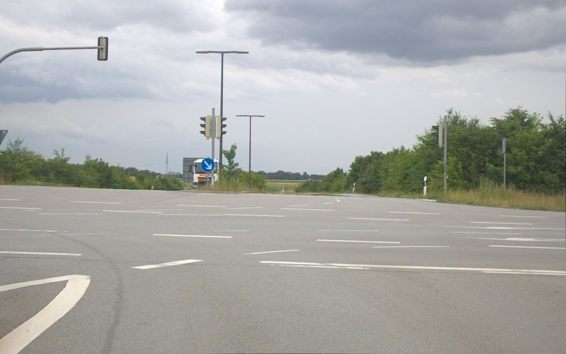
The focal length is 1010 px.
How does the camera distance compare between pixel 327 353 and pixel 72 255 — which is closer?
pixel 327 353

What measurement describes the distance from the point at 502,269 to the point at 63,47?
33.1 metres

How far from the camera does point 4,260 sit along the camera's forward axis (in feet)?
44.1

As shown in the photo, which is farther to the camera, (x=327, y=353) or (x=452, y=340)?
(x=452, y=340)

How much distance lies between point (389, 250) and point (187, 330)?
8260mm

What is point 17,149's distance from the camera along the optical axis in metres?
58.6

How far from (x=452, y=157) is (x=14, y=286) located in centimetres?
3951

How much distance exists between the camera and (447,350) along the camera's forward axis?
8.18 m

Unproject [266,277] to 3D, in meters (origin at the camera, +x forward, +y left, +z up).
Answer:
(12.66, 0.18, -1.29)

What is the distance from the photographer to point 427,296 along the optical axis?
452 inches

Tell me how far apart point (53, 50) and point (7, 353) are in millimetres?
37801

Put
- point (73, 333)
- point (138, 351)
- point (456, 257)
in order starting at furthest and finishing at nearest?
point (456, 257) → point (73, 333) → point (138, 351)

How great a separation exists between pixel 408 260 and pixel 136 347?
7756 mm

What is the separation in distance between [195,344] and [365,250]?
840 cm

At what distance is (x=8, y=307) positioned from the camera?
971 cm

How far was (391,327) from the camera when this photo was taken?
30.5 feet

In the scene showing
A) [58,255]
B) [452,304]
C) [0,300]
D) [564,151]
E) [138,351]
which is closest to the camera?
[138,351]

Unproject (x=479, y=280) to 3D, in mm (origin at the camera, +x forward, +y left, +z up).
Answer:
(12868, -2527, -1355)

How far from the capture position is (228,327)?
9.14 metres

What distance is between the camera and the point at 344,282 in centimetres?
1244

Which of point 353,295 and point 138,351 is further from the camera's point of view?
point 353,295

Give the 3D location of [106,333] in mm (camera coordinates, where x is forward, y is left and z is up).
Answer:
(8525, 1472, -1345)

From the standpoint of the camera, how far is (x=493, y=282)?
1270 centimetres
